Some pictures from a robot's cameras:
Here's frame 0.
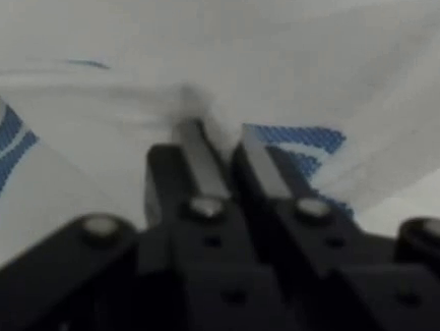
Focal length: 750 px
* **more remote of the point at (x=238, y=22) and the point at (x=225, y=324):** the point at (x=238, y=22)
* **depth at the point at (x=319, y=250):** 12.5 cm
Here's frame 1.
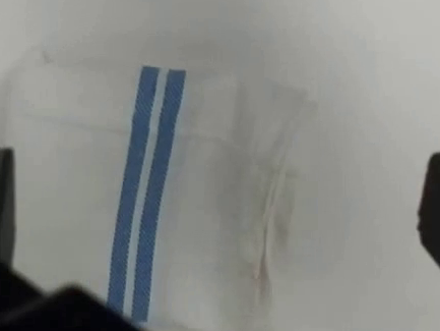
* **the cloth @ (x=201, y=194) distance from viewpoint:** 47.3 cm
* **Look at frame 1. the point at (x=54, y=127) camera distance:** 43.9 cm
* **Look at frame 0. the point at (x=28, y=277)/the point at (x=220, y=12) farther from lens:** the point at (x=220, y=12)
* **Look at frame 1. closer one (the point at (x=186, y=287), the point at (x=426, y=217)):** the point at (x=426, y=217)
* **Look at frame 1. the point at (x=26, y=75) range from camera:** 42.7 cm
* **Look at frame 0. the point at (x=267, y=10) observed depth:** 31.6 cm
